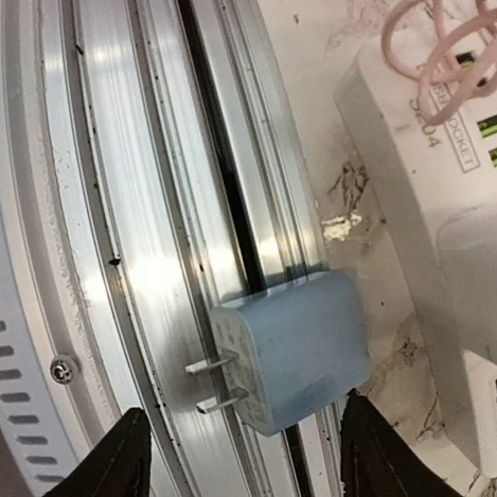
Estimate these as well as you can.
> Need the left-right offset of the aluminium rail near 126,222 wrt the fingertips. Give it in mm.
39 left
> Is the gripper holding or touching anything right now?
It doesn't appear to be holding anything; its dark fingers are open at the bottom of the picture.
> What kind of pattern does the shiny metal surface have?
It has long parallel ridges and grooves running along it.
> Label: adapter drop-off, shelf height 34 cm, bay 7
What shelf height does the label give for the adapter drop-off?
The label gives a shelf height of 34 cm.
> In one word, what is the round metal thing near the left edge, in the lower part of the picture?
Screw
